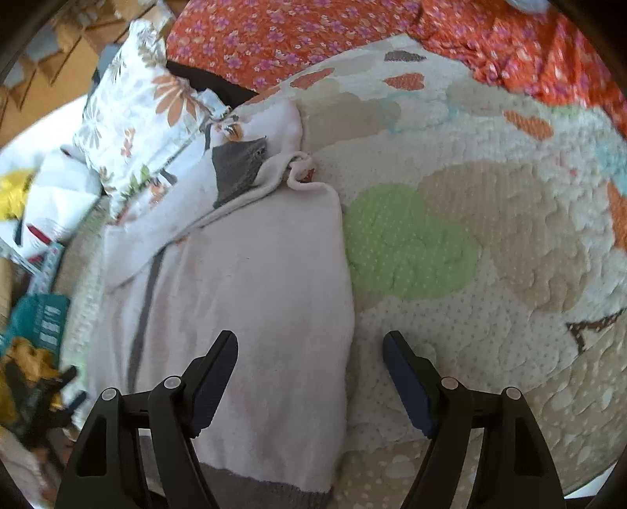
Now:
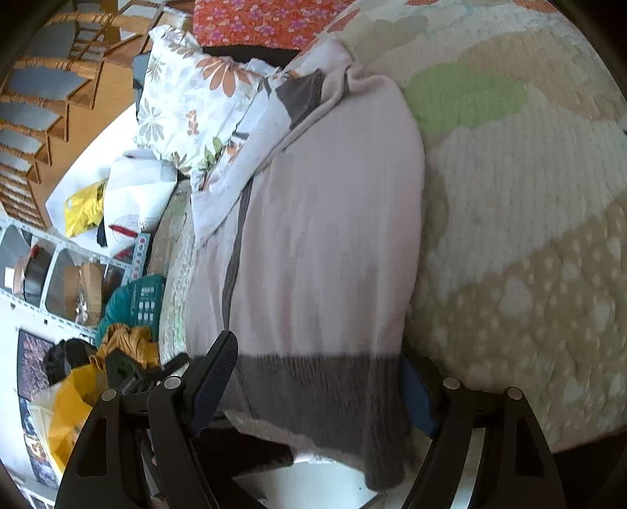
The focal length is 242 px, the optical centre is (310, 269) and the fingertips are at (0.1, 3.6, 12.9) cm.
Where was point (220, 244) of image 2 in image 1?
[125, 304]
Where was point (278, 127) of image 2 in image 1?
[203, 195]
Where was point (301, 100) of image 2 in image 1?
[234, 174]
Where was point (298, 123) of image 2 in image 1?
[222, 203]
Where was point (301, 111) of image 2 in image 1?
[230, 189]
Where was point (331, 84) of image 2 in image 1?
[270, 170]
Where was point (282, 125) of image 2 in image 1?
[207, 195]
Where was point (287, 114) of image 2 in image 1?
[216, 184]
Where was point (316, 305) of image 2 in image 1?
[221, 428]
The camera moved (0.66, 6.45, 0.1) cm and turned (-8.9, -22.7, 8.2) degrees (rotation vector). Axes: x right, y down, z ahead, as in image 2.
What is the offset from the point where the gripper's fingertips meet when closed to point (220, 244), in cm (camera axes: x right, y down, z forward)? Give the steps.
In image 1: (125, 304)
Lens distortion: too large to triangulate
Depth by eye ≈ 34.2 cm
Right of the camera ≈ -13.4 cm
Down from the camera ≈ -3.7 cm
From the fingertips = (right, down, depth) - fingertips = (-13.4, -3.7, 34.2) - (0.1, 3.6, 12.9) = (-13.5, -7.3, 21.3) cm
Between the fingers? no
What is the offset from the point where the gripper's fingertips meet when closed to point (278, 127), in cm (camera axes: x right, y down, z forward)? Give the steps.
In image 1: (203, 195)
Lens distortion: too large to triangulate
Depth by eye ≈ 26.1 cm
Right of the camera ≈ -4.0 cm
Down from the camera ≈ -17.6 cm
From the fingertips = (right, down, depth) - fingertips = (-4.0, -17.6, 26.1) - (0.1, 3.6, 12.9) = (-4.1, -21.2, 13.2) cm
Between the fingers? no
